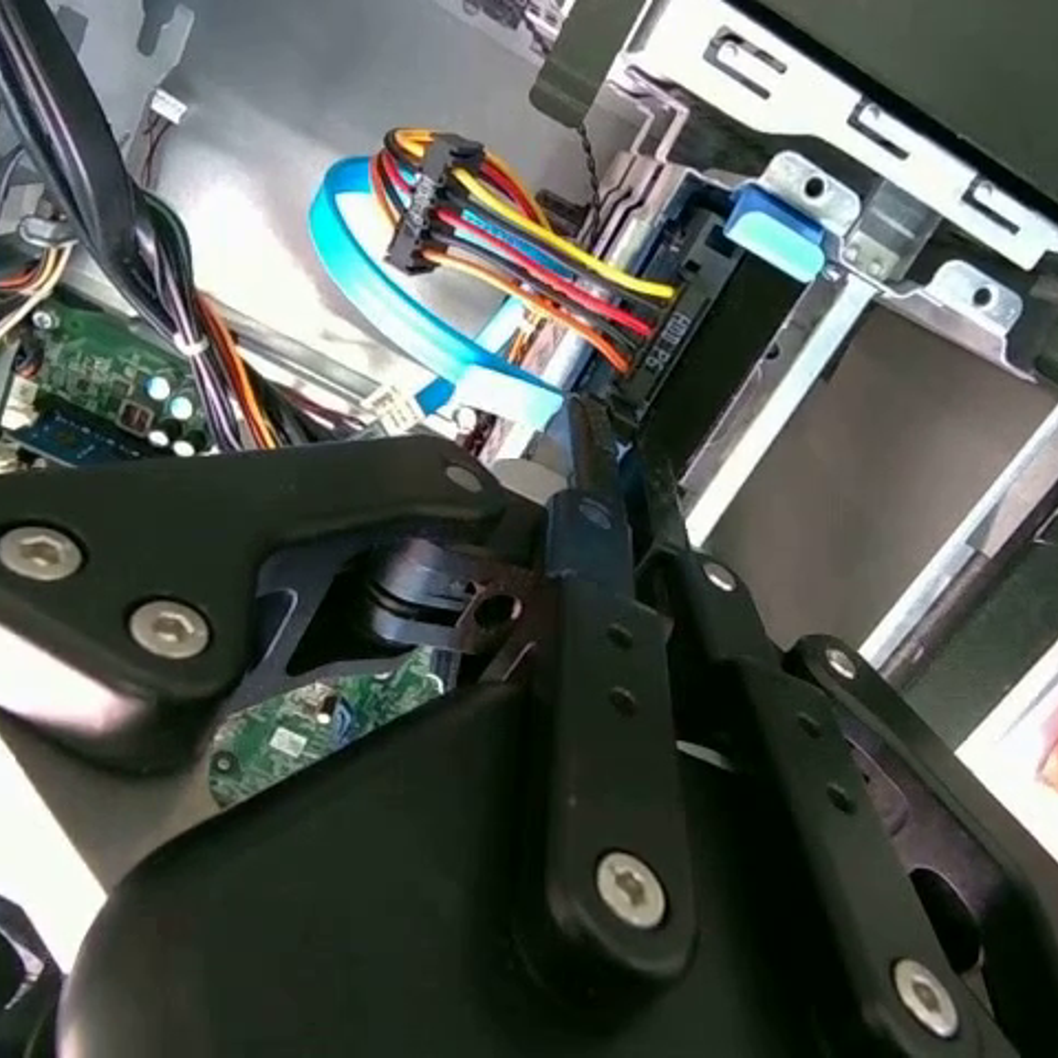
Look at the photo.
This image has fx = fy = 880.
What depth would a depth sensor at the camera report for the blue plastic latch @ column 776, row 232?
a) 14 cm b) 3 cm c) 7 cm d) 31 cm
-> a
